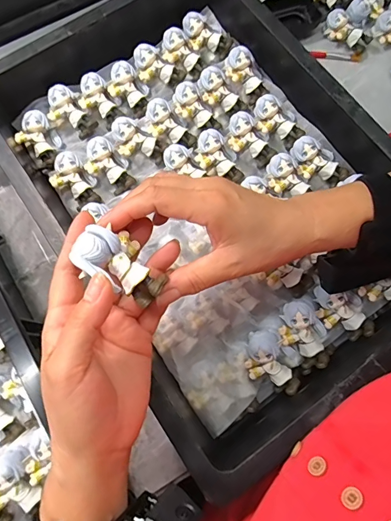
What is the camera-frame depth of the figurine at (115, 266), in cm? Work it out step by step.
Edge pixels: (77, 238), (164, 285)
Physical span across the view ≈ 6.4 cm
Apparent span = √((164 − 77)² + (285 − 238)²) = 99 px
Focal length ≈ 380 px
Distance = focal length × physical span ÷ apparent span = 380 × 6.4 ÷ 99 = 24.6 cm
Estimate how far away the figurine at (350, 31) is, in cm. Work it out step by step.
Edge pixels: (327, 15), (369, 42)
Physical span across the view ≈ 6.4 cm
Apparent span = √((369 − 327)² + (42 − 15)²) = 50 px
Distance = focal length × physical span ÷ apparent span = 380 × 6.4 ÷ 50 = 48.6 cm
